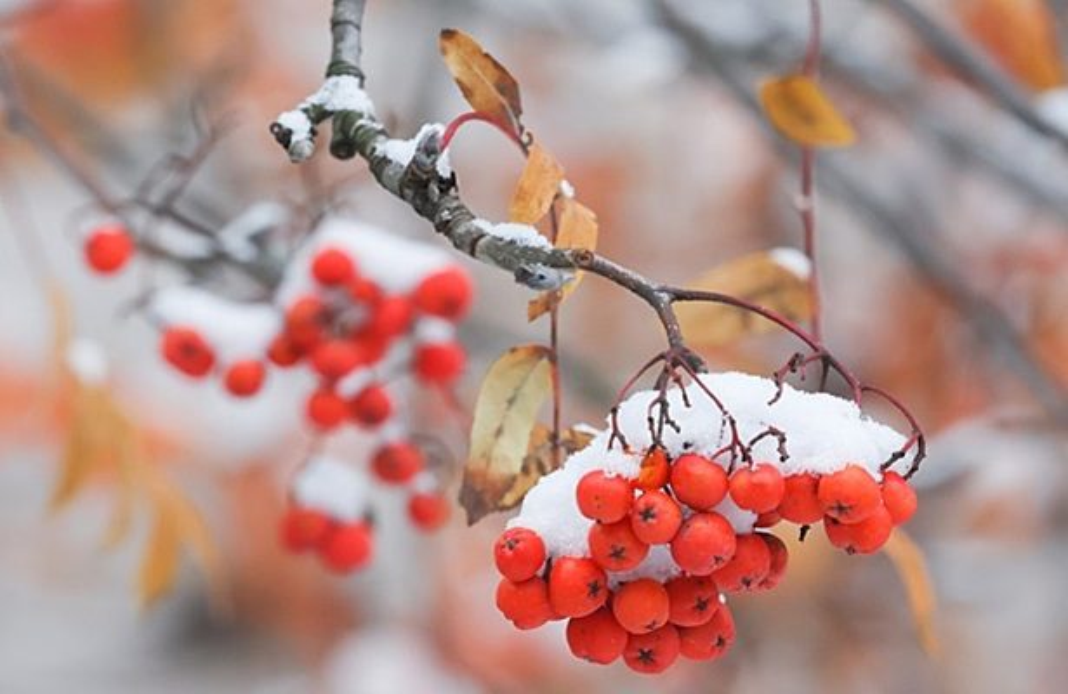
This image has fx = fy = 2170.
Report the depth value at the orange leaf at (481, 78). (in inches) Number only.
13.5

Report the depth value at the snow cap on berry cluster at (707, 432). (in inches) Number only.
12.4

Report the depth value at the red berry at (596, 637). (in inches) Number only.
12.5

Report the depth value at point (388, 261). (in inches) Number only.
16.7

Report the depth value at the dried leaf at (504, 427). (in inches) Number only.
13.7

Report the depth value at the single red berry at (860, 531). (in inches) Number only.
12.2

